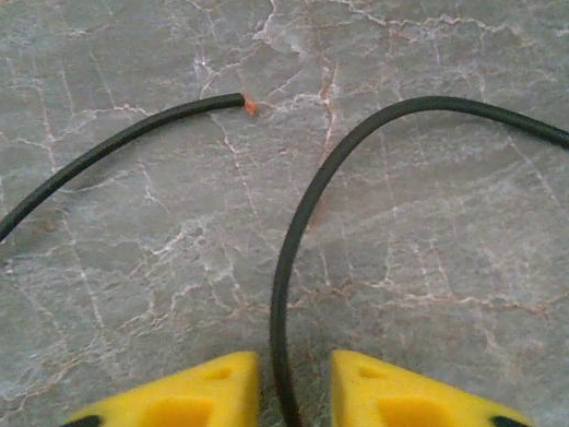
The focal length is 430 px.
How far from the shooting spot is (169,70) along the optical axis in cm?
11.2

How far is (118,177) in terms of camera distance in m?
0.11

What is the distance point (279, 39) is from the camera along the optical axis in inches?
4.35

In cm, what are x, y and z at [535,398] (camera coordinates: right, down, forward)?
(5.5, 4.0, 9.1)

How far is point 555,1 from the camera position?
106 mm

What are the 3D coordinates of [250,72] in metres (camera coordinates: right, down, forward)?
(-0.009, -0.036, 0.109)

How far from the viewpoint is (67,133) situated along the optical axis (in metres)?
0.11

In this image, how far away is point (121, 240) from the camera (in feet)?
0.34

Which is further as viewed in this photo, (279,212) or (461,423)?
(279,212)

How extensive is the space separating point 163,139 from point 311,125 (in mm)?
38

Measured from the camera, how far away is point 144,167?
108mm

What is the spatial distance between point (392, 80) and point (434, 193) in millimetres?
30

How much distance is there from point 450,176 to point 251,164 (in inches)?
1.89

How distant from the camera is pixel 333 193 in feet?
0.34

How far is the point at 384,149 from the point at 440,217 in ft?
0.07

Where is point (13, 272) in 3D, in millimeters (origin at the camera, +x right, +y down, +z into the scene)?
(-67, 14, 106)

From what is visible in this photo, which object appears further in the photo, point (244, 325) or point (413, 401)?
point (244, 325)

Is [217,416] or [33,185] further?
[33,185]

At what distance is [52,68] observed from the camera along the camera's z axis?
0.375 ft

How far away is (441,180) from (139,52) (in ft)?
0.28

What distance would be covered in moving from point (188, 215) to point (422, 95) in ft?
0.21
